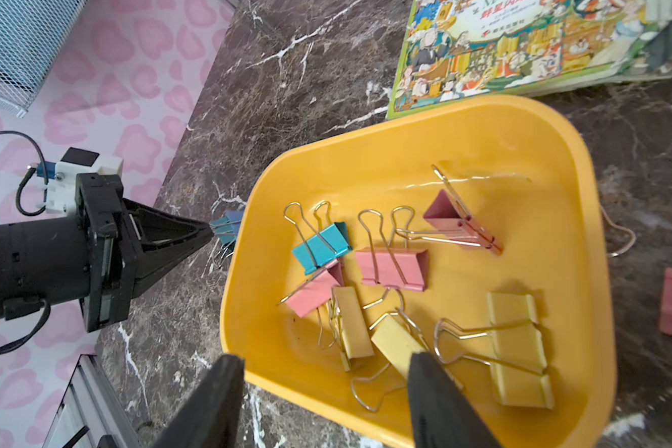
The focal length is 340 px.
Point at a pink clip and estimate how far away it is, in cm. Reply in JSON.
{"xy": [412, 260], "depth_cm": 22.9}
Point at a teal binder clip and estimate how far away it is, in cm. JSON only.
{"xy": [328, 245], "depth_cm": 28.6}
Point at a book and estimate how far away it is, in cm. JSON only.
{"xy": [543, 10], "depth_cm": 24.4}
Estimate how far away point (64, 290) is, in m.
0.22
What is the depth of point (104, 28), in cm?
61.6
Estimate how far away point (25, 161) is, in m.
0.55
